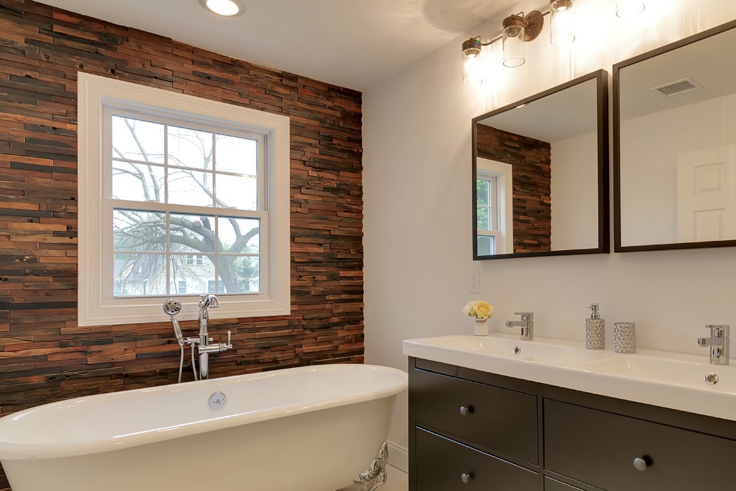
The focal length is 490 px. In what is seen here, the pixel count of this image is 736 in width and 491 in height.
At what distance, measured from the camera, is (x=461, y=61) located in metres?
2.69

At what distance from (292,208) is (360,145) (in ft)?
2.32

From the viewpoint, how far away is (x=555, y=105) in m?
2.13

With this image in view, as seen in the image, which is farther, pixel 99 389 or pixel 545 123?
pixel 99 389

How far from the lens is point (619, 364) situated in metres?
1.56

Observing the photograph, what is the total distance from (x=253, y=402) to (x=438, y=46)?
87.8 inches

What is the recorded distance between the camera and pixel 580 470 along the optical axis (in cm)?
142

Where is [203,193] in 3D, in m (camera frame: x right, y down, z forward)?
(-0.97, -0.30, 3.10)

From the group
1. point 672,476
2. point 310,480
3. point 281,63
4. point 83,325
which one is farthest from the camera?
point 281,63

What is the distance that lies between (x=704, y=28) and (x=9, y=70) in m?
2.92

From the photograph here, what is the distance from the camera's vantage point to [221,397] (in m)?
2.65

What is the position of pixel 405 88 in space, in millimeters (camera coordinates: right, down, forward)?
(247, -970, 3129)

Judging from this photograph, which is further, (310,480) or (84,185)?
(84,185)

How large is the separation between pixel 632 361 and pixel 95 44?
2.87m

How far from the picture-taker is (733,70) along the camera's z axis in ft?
5.04

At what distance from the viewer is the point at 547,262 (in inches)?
85.3

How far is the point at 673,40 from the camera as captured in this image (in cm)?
173

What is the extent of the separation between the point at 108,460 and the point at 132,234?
141 centimetres

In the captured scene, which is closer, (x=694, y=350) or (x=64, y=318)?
(x=694, y=350)

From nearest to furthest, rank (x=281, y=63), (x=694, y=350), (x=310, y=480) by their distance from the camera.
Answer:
1. (x=694, y=350)
2. (x=310, y=480)
3. (x=281, y=63)

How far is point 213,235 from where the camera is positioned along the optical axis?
311cm

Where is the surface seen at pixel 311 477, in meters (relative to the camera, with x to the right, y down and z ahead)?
(-0.25, 1.03, 2.18)

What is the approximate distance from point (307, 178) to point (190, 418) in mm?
1594
